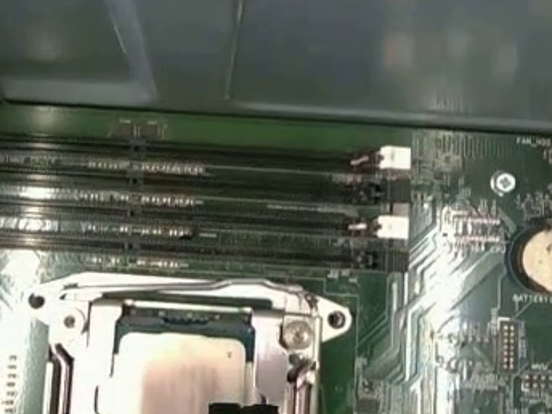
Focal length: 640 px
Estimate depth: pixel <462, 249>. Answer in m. 0.211 m
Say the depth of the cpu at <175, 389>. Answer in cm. 18.9 cm
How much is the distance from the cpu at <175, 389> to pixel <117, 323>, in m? 0.026 m
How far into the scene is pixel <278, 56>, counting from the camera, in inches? 6.1 in
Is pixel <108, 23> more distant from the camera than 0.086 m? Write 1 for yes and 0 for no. 1
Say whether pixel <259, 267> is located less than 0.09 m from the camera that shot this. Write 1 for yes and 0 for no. 0
